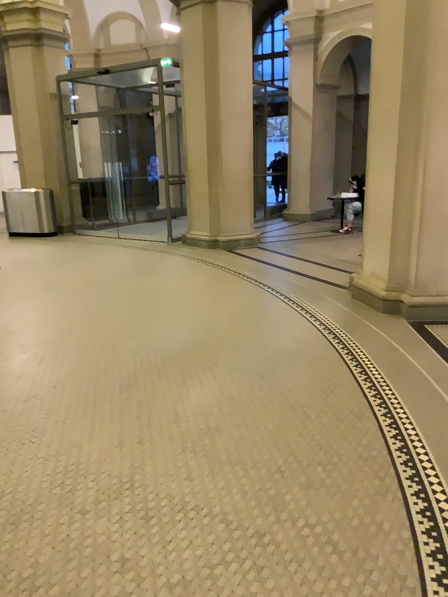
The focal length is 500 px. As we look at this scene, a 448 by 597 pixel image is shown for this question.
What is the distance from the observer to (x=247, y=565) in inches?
76.1

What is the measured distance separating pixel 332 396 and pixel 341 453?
643 mm

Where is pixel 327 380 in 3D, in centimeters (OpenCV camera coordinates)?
(72, 57, 348)

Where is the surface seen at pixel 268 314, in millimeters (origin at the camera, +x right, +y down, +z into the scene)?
(443, 160, 4909)

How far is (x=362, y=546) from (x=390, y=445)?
772 millimetres

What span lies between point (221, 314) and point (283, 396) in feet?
5.86

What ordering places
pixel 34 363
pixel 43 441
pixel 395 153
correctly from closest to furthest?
pixel 43 441 < pixel 34 363 < pixel 395 153

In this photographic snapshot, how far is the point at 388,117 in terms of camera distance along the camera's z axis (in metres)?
4.64

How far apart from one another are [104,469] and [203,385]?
1.08 m

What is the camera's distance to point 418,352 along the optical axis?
12.8ft

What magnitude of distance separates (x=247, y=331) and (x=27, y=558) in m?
2.81

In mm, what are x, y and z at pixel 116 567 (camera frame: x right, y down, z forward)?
(-415, 1038, 1929)

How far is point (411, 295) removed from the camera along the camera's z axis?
15.7ft

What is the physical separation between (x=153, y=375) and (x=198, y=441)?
97cm

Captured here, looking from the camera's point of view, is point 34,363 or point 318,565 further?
point 34,363

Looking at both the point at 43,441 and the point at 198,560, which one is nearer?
the point at 198,560

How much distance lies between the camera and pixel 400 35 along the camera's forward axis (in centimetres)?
438

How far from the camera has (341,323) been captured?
4.62 metres

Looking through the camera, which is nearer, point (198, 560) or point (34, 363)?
point (198, 560)

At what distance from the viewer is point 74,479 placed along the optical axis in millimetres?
2466

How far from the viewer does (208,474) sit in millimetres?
2492

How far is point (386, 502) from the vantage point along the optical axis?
2.25 meters

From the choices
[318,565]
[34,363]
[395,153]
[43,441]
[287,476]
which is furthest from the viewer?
[395,153]
